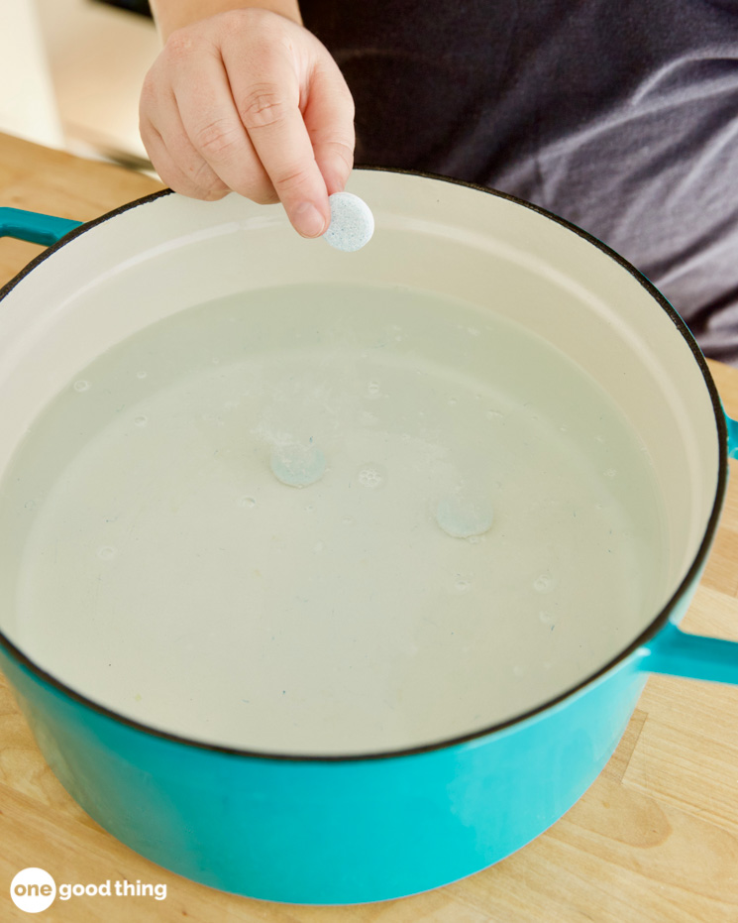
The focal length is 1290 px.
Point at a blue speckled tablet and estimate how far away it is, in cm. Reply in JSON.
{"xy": [349, 222], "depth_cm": 53.9}
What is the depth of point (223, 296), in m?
0.638
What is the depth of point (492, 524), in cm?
55.1
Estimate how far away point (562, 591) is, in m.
0.530
